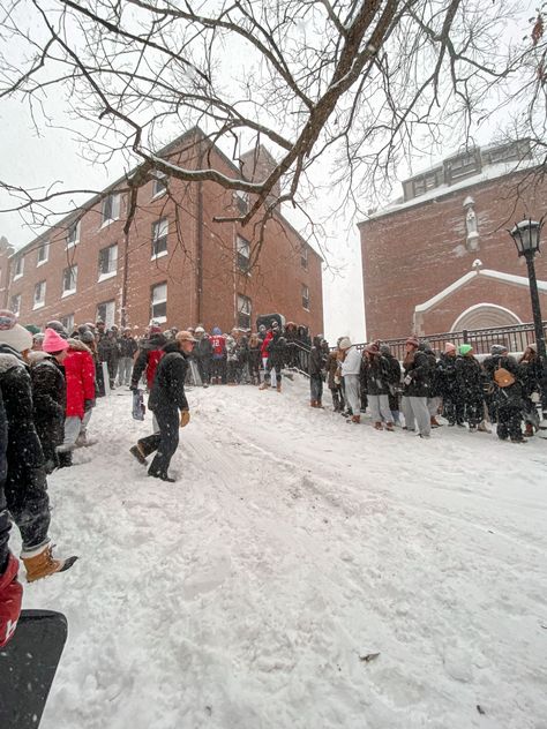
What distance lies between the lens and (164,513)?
10.5 feet

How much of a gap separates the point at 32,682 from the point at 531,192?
24.4m

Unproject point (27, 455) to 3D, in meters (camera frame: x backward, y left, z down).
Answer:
(-1.85, 1.42, 0.52)

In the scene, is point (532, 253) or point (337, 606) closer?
point (337, 606)

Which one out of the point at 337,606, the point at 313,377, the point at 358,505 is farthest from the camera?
the point at 313,377

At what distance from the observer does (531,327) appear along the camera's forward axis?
10.1 metres

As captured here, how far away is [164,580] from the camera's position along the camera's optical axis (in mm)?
2328

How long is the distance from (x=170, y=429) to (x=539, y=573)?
3735mm

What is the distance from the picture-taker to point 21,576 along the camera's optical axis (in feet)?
7.84

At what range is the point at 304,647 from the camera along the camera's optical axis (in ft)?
5.92

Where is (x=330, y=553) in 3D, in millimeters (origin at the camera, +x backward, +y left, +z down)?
(-2627, -466, 1540)

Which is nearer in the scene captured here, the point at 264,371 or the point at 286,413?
the point at 286,413

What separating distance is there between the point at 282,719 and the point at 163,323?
50.8 feet

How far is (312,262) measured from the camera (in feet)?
88.8

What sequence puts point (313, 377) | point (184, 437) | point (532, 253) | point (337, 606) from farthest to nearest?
point (313, 377) → point (532, 253) → point (184, 437) → point (337, 606)

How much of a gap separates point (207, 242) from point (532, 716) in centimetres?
1663

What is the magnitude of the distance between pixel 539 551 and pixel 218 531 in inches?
106

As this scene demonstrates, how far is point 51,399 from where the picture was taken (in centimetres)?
340

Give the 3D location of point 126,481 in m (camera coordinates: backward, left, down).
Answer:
(-3.86, 1.76, 1.40)

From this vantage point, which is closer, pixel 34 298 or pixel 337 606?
pixel 337 606

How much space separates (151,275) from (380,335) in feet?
49.0

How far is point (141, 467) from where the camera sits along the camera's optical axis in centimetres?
425

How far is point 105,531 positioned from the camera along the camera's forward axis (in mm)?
2932
